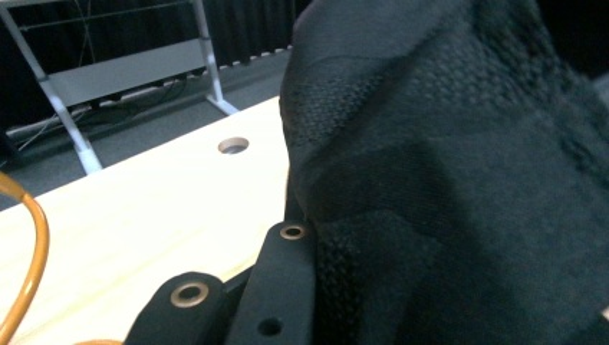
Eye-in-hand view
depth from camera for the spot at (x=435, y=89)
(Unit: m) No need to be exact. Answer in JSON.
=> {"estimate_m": 0.07}
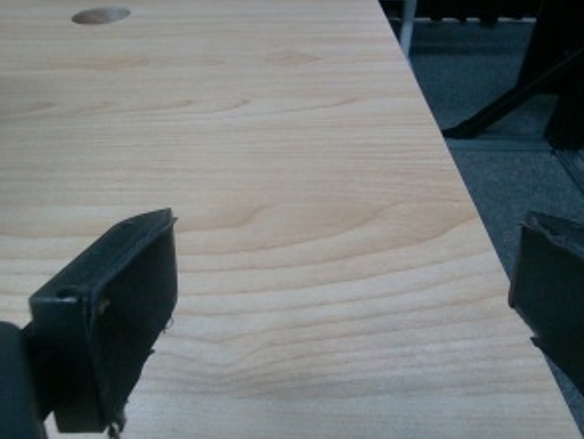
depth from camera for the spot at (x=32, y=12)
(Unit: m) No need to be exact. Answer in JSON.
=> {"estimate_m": 0.39}
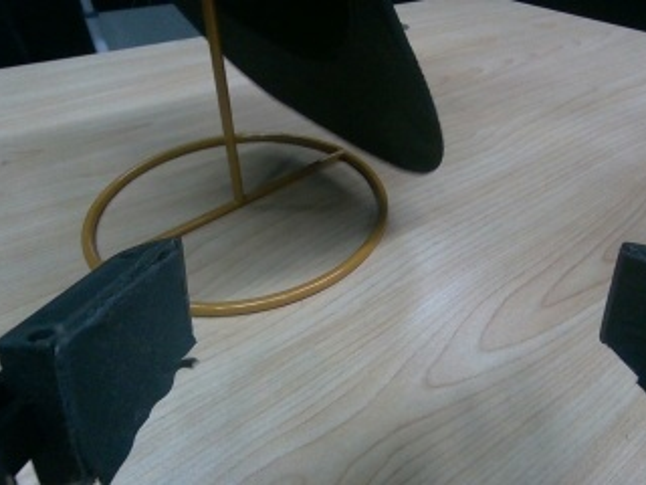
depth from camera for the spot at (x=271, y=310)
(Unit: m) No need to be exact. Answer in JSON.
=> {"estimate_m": 0.19}
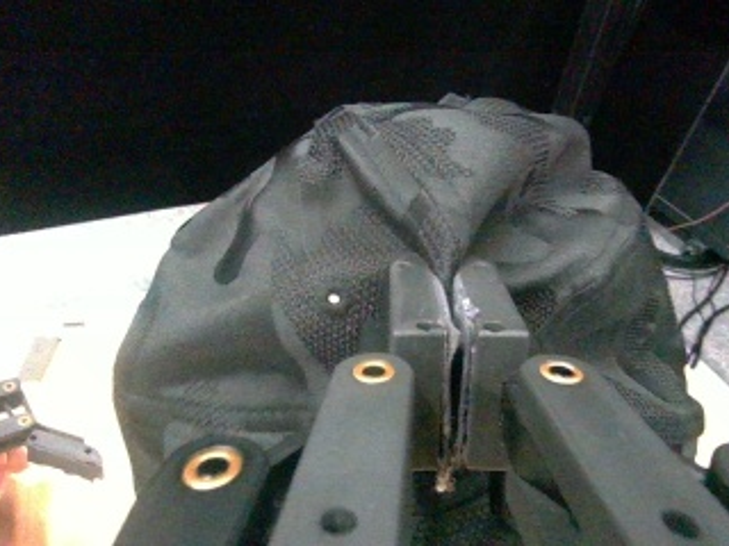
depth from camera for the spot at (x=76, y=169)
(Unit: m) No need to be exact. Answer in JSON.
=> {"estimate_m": 1.02}
